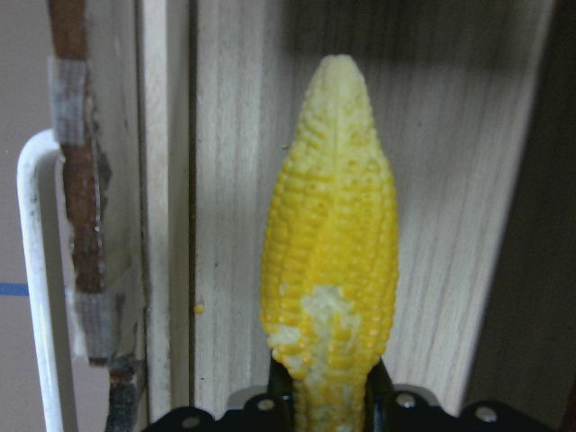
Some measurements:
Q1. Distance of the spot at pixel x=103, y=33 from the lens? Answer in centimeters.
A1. 10.1 cm

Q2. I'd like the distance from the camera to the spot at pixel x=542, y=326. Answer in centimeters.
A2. 20.9 cm

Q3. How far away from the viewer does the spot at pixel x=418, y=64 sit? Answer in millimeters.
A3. 170 mm

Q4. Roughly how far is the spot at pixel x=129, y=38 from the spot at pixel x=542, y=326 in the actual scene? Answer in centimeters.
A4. 22.1 cm

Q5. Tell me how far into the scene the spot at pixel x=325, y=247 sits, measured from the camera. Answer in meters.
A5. 0.117 m

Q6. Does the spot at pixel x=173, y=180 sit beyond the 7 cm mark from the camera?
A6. yep

